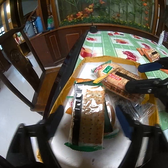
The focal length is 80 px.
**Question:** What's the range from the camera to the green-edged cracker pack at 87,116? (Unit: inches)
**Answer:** 3.9 in

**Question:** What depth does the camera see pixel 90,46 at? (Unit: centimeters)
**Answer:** 36.2 cm

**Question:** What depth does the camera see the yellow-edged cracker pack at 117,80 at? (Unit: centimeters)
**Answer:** 12.6 cm

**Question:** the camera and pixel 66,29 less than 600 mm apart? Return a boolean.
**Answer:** False

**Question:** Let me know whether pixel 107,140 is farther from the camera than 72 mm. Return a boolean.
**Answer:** True

